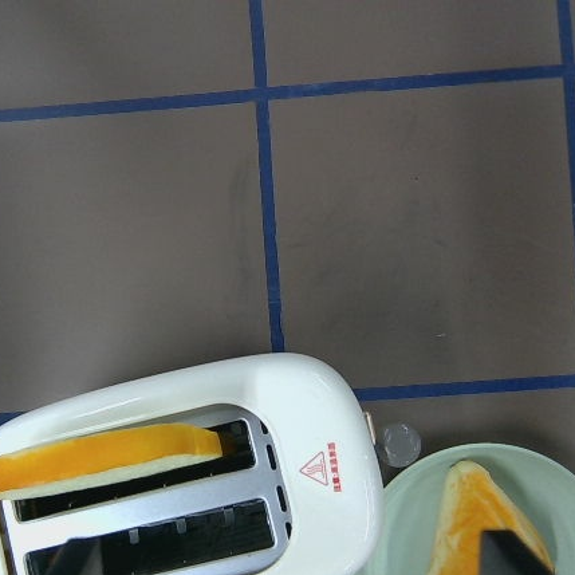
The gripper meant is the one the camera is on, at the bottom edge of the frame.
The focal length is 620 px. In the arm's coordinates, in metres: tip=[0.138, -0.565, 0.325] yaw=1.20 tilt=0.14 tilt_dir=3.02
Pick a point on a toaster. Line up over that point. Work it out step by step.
Toaster: pixel (247, 530)
Where the gripper would land: (276, 448)
Error right in the image ≈ -0.017 m
Error up in the image ≈ -0.046 m
Image right, in the arm's axes = (cos(yaw), sin(yaw)) = (cos(1.20), sin(1.20)) = (0.362, 0.932)
Image up, in the arm's axes = (-sin(yaw), cos(yaw)) = (-0.932, 0.362)
Move = error right × image right + error up × image up = -0.017 × (0.362, 0.932) + (-0.046) × (-0.932, 0.362) = (0.037, -0.032) m
New position = tip + move = (0.138, -0.565) + (0.037, -0.032) = (0.175, -0.597) m
Distance to move = √(0.037² + (-0.032)²) = 0.049 m
Lined up before moving (within 0.02 m)? 0.049 ≥ 0.02, so no
